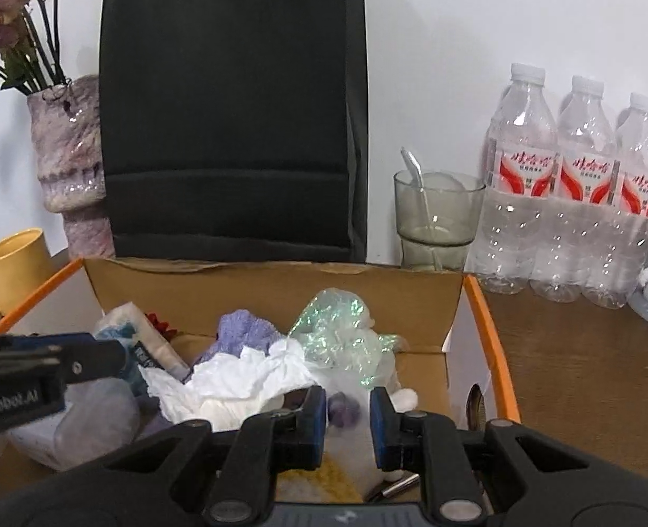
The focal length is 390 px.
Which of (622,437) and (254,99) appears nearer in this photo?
(622,437)

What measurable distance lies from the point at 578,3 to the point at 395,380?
15.52 inches

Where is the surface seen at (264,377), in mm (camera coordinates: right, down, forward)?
(-27, 50, 167)

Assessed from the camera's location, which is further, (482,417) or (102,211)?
(102,211)

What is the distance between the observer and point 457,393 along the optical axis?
0.748 ft

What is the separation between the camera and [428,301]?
0.876ft

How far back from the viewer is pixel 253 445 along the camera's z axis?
7.6 cm

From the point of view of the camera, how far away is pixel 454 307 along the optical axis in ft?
0.873

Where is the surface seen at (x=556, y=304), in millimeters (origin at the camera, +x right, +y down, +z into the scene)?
(237, 38, 349)

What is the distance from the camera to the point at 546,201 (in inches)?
12.40

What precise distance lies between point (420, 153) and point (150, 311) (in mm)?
302

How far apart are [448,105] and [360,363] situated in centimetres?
27.5

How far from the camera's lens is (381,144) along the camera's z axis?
39.1 centimetres

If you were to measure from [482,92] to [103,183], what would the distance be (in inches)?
16.12

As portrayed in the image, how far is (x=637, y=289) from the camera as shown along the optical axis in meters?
0.335

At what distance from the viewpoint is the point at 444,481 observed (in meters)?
0.060

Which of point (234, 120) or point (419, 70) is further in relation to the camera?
point (419, 70)

